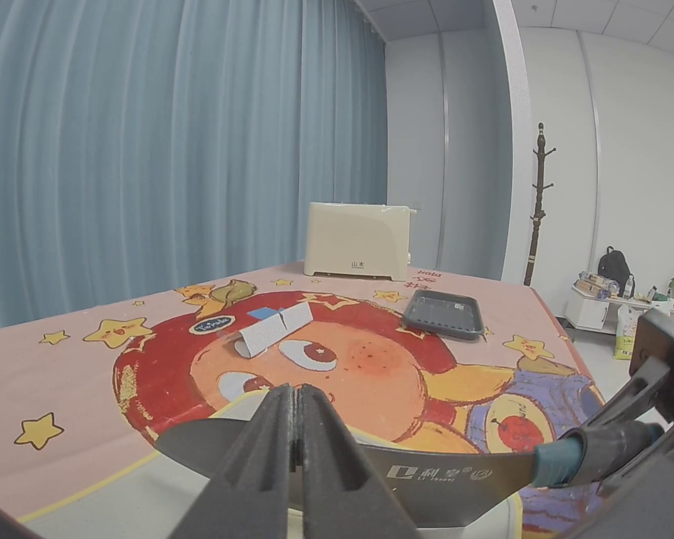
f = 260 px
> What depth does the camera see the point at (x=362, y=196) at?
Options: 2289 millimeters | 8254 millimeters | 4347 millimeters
2289 millimeters
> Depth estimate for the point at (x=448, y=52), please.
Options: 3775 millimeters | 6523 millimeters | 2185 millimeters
2185 millimeters
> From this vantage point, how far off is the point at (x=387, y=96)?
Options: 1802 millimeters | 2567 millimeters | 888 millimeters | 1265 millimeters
2567 millimeters
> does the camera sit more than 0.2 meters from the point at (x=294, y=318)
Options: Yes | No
Yes
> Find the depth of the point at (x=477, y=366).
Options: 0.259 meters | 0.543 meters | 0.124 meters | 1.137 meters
0.259 meters
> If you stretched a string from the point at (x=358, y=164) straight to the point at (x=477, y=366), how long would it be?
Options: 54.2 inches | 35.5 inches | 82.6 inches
82.6 inches
